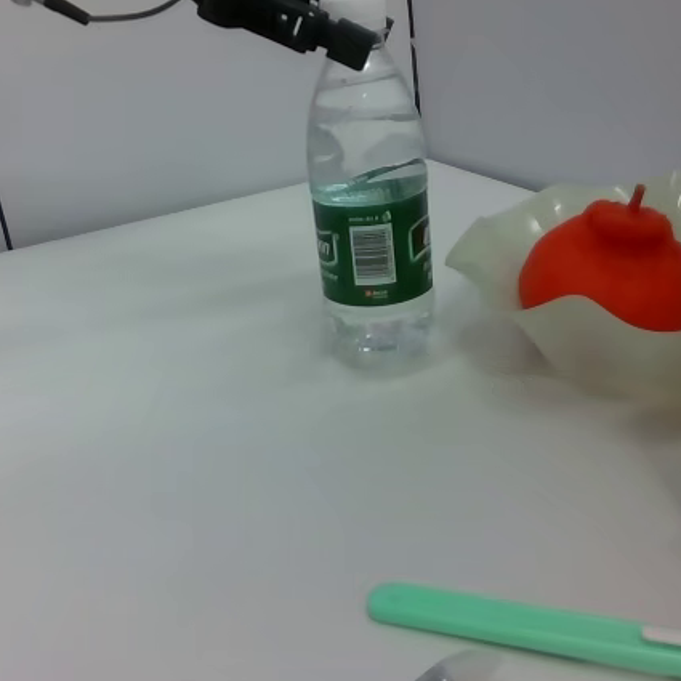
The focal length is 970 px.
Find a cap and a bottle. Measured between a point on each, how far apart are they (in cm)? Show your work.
Cap: pixel (362, 8), depth ≈ 47.2 cm
Bottle: pixel (366, 140), depth ≈ 47.5 cm
Gap across the image ≈ 6.3 cm
Depth gap = 47.5 - 47.2 = 0.3 cm
Straight-line distance = √(gap across the image² + depth gap²) = √(6.3² + 0.3²) = 6.3 cm
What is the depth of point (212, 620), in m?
0.353
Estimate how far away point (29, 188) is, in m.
0.851
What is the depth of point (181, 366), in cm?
56.7
